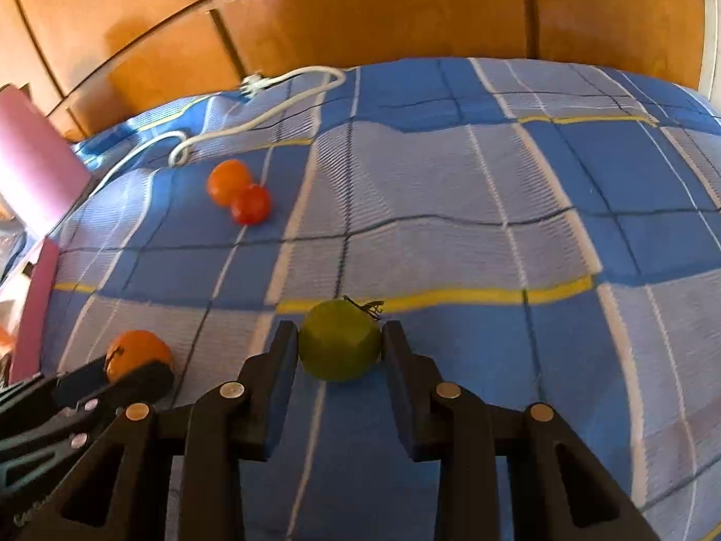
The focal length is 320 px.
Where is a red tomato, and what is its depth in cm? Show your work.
Pixel: (252, 203)
Edges: (248, 185), (252, 224)
Size in the image = √((252 − 248)² + (224 − 185)²) = 39 px
Actual size ≈ 2.6 cm
Distance from the camera = focal length × actual size ÷ size in the image = 320 × 2.6 ÷ 39 = 21.3 cm
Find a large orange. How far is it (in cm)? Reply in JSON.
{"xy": [133, 349], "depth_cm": 13.3}
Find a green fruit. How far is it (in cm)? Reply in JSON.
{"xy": [338, 335], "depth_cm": 11.2}
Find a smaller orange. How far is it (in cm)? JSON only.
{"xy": [229, 178], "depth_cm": 22.0}
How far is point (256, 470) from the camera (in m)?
0.105
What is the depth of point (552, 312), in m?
0.118
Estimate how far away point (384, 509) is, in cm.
8.5
